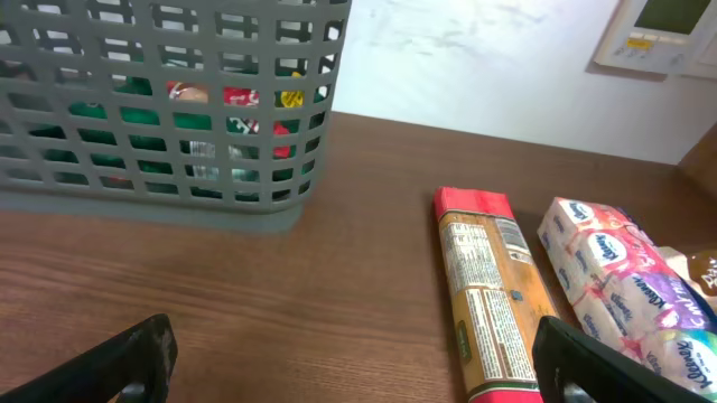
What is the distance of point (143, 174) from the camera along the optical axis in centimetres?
28.7

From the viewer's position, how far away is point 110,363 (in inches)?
2.77

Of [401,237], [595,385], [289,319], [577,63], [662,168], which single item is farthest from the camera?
[662,168]

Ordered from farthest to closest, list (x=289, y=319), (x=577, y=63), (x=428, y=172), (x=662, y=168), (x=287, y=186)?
(x=662, y=168)
(x=577, y=63)
(x=428, y=172)
(x=287, y=186)
(x=289, y=319)

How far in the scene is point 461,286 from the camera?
0.295 m

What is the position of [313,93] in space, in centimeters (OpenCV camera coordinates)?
(-3.0, -7.6, 25.8)

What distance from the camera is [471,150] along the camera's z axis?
0.560 metres

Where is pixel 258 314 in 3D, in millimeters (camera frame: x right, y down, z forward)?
(-75, 88, 280)

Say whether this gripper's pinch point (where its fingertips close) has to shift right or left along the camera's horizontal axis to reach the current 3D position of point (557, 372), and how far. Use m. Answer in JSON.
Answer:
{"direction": "right", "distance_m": 0.048}

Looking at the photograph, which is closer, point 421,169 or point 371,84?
point 421,169

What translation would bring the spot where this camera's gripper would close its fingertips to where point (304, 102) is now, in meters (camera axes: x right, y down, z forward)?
(-0.036, -0.105, 0.165)

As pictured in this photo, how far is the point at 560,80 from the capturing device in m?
0.556

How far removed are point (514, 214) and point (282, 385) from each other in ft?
1.071

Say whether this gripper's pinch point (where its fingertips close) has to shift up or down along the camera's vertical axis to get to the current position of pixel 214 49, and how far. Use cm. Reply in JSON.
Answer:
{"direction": "up", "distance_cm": 12.8}

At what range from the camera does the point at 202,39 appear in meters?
0.220

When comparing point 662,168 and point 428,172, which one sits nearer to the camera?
point 428,172

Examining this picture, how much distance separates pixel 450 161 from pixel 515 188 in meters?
0.094

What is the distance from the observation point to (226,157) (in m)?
0.278

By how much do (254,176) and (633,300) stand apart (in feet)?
1.006

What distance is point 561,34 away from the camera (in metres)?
0.518

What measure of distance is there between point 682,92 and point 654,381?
699mm

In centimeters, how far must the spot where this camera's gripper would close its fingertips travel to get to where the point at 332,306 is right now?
20.7

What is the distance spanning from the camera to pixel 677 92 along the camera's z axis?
1.826ft

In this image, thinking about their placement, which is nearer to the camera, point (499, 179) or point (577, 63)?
point (499, 179)

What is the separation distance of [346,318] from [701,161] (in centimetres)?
67.5

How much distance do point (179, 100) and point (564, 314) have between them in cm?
35.6

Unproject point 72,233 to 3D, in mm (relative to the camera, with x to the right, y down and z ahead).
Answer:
(-251, 30, 319)
